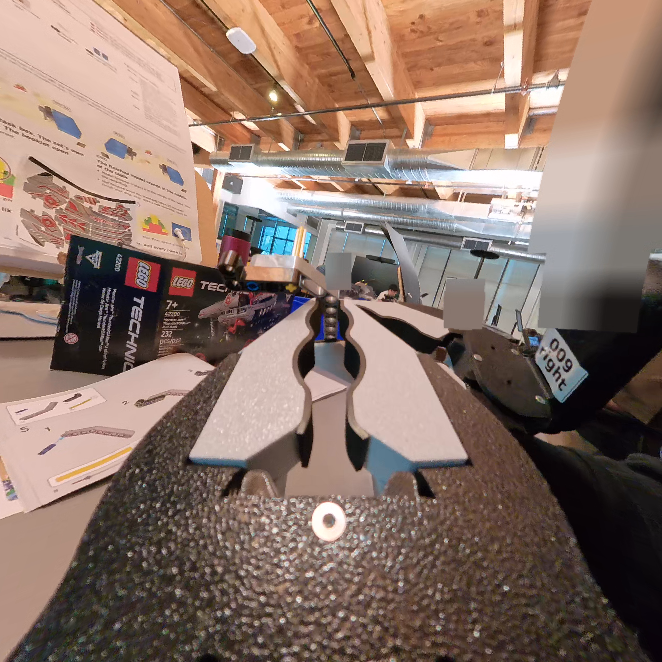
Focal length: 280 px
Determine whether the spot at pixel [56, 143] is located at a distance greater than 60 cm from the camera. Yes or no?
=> no
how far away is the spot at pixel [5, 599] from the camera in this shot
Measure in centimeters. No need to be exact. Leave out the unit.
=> 12
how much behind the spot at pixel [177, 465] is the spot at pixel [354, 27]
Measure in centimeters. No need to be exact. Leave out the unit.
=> 238
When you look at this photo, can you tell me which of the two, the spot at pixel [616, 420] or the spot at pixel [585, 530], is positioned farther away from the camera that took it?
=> spot at pixel [616, 420]
